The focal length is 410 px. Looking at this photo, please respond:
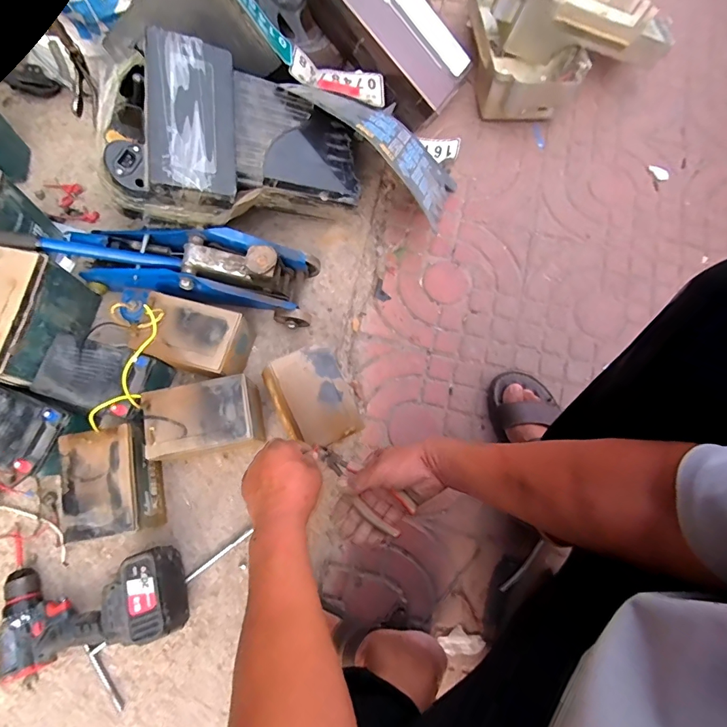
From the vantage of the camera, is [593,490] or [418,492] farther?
[418,492]

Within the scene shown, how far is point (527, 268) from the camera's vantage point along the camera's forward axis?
82.1 cm

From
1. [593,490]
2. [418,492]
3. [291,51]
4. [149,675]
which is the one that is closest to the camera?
[593,490]

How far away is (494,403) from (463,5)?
96.2 cm

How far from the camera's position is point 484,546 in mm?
693

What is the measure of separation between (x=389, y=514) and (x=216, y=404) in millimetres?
291

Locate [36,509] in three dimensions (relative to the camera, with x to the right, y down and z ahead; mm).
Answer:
(-511, 229, 647)

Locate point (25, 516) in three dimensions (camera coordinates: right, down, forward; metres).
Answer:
(-0.530, 0.240, 0.648)

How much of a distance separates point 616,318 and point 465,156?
452mm

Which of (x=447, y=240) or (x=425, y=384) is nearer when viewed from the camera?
(x=425, y=384)

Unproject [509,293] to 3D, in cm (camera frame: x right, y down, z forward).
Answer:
(28.5, -13.6, 80.8)

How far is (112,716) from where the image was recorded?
0.587 m

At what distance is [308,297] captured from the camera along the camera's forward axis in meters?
0.759

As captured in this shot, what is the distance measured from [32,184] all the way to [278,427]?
2.228 ft

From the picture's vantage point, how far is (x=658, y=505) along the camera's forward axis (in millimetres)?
298

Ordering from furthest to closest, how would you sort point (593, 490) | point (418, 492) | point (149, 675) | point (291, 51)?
point (291, 51)
point (149, 675)
point (418, 492)
point (593, 490)

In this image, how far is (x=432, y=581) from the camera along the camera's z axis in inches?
26.63

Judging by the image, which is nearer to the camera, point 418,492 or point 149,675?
point 418,492

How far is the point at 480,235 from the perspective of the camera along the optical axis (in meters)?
0.841

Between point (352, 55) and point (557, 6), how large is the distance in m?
0.398

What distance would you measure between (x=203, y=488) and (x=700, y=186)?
1.178 metres

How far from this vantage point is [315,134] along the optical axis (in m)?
0.700

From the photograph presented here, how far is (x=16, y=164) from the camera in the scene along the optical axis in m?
0.763
